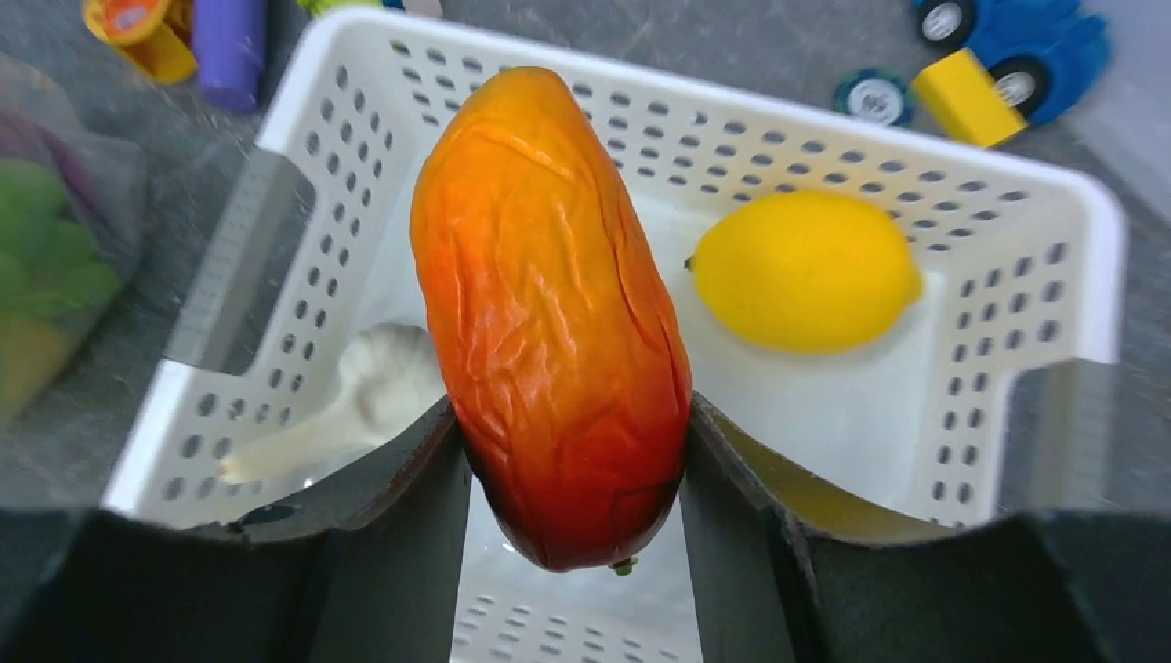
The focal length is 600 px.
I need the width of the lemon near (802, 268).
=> 7.5 centimetres
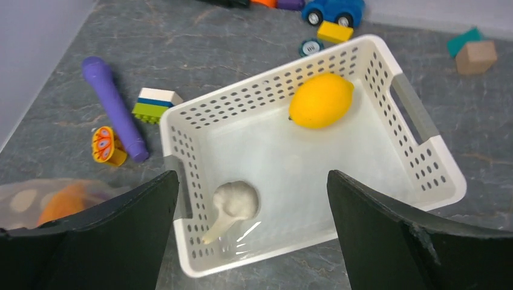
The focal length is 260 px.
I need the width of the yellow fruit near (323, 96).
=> 6.7 centimetres
